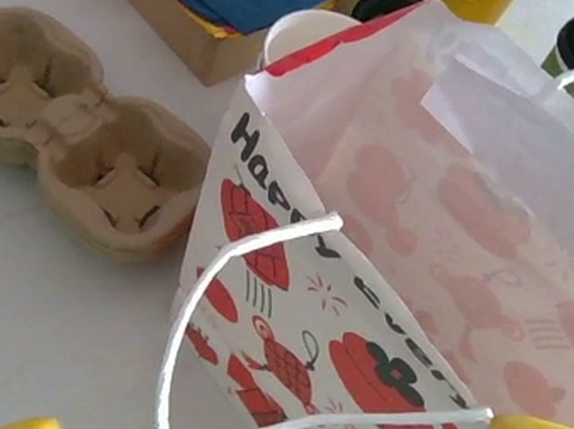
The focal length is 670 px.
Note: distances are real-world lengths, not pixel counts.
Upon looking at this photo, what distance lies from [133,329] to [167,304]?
0.099ft

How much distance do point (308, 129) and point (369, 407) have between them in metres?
0.139

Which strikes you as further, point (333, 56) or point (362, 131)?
point (362, 131)

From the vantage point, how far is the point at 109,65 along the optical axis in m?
0.560

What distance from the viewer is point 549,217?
0.316m

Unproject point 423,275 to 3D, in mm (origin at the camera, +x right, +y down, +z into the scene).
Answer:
(81, 36, 403)

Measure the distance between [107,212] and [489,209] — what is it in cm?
25.3

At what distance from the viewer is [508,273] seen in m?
0.356

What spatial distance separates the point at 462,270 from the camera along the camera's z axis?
1.244 feet

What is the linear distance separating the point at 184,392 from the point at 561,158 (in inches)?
10.91

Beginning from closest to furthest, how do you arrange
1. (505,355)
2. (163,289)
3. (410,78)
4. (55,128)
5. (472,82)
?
(472,82) < (410,78) < (505,355) < (55,128) < (163,289)

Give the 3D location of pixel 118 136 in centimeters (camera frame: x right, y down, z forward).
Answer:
(-12.0, -5.6, 47.0)

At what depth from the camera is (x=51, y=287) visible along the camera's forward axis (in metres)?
0.451

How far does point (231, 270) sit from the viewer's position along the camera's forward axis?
336 millimetres

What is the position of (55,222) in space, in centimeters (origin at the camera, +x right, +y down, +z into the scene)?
(-16.7, 0.6, 47.5)

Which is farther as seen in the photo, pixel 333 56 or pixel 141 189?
pixel 141 189

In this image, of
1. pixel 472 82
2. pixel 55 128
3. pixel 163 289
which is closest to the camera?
pixel 472 82

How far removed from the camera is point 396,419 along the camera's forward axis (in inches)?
10.79

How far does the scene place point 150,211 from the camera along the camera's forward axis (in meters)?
0.465

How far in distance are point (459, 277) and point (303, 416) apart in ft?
0.388

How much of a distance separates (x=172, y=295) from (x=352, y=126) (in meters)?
0.182

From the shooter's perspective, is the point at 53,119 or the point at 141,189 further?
the point at 141,189

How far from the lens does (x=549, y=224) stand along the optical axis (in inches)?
12.51
